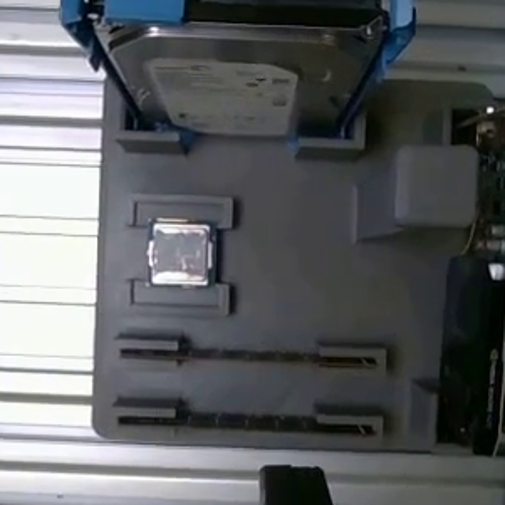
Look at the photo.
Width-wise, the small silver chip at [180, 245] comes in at 35 millimeters.
